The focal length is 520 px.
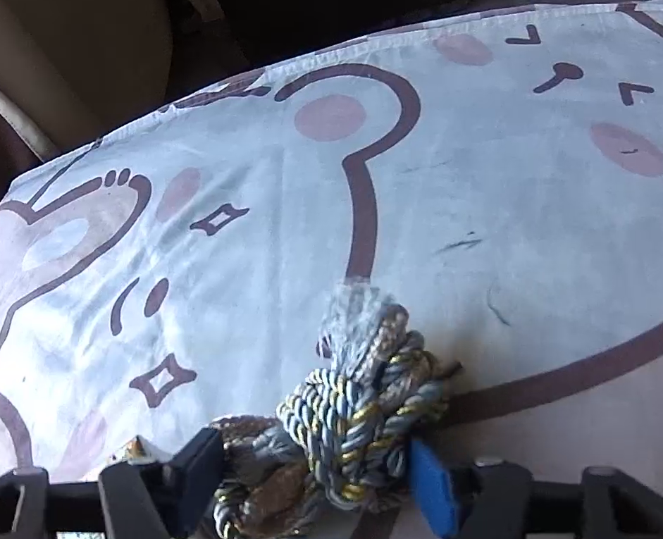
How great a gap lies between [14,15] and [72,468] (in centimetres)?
45.2

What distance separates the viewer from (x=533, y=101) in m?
0.27

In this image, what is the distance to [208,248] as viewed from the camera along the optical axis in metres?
0.28

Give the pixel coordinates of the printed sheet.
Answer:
(554,187)

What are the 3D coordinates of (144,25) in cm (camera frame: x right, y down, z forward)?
(-28.7, -38.7, 72.0)

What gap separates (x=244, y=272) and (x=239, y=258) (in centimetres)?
1.1

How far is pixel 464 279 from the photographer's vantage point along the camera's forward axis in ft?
0.68

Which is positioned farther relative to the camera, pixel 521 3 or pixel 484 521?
pixel 521 3

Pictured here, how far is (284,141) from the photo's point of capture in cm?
31.7

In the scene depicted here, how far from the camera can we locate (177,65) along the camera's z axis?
84.4 cm

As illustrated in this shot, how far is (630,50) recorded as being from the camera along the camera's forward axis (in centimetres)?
27.4

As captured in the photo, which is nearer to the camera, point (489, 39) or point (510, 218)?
point (510, 218)

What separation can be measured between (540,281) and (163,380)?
6.62 inches

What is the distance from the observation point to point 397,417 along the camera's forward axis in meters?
0.14

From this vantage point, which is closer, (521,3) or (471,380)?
(471,380)

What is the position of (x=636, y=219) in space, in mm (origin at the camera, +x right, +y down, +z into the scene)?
(131, -24, 199)

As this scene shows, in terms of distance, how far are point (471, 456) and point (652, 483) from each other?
0.06m

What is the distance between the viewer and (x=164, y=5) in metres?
0.80
